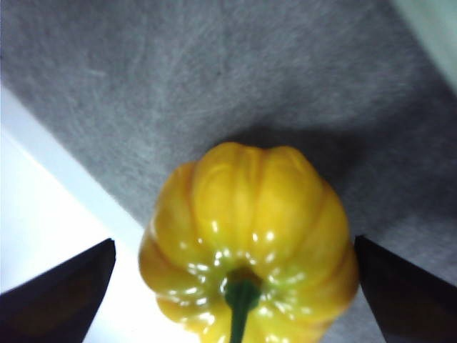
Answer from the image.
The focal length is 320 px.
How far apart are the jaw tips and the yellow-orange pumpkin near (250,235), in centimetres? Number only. 2.7
